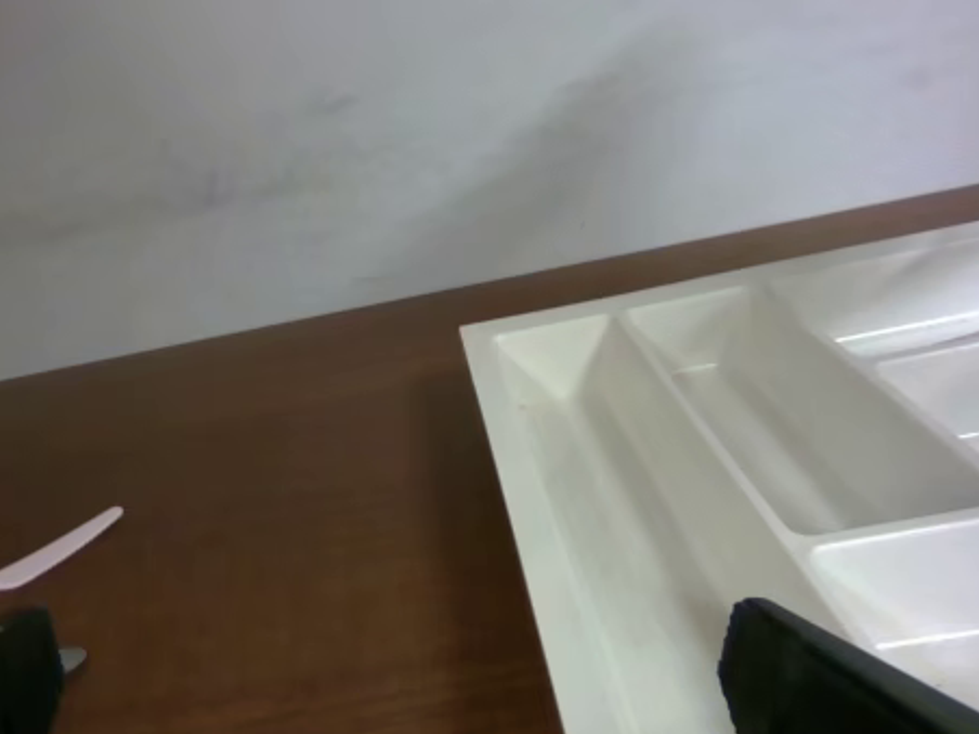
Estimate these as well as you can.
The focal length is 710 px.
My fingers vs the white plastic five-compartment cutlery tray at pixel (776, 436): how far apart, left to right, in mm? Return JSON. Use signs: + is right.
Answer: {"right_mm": 198}
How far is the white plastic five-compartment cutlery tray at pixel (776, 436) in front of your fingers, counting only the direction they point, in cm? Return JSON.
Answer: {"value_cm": 24.8}
